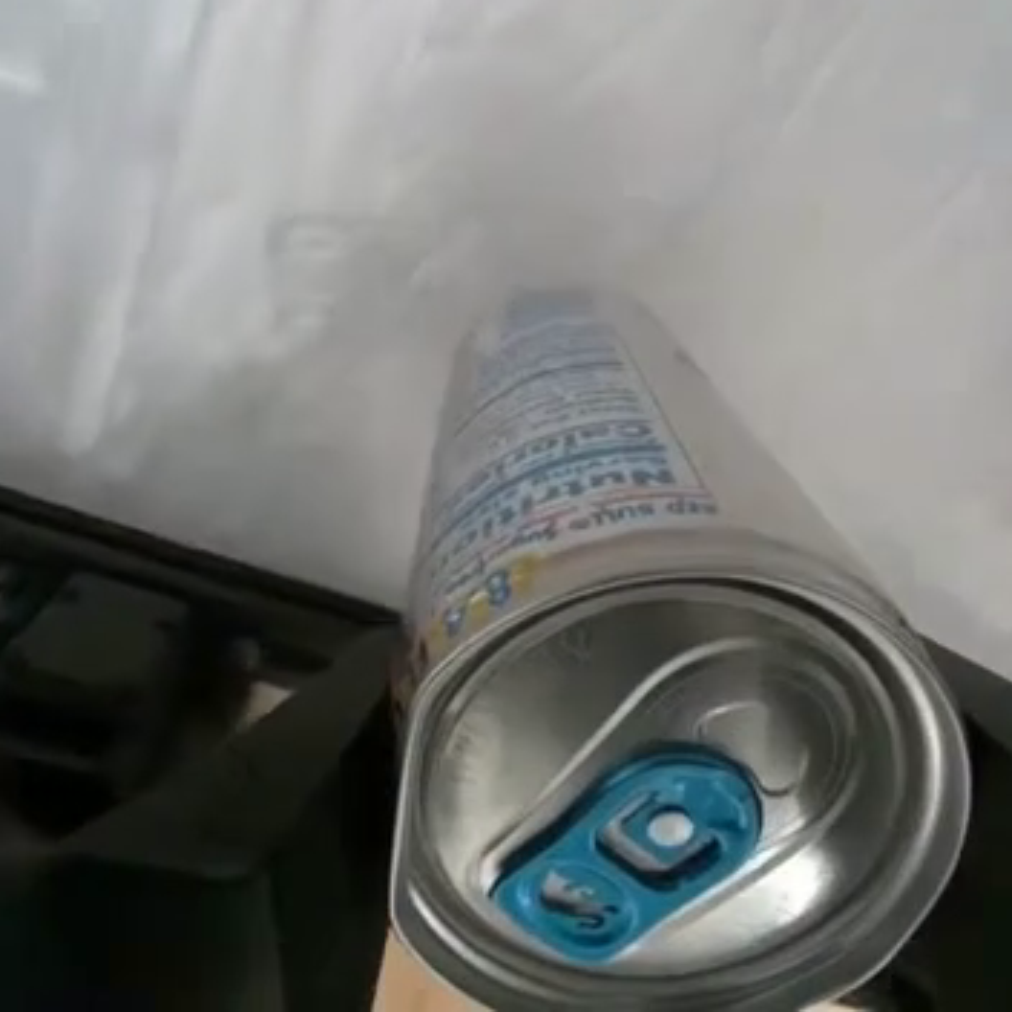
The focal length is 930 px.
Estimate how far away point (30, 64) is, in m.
0.19
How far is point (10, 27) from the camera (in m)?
0.19
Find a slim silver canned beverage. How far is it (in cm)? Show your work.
Position in the image: (685, 771)
Edge pixels: (416, 646), (925, 660)
Size in the image = √((925 - 416)² + (660 - 646)²) = 509 px
Actual size ≈ 4.1 cm
Depth = focal length · actual size / size in the image = 930 · 4.1 / 509 = 7.5 cm
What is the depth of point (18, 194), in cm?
19.7
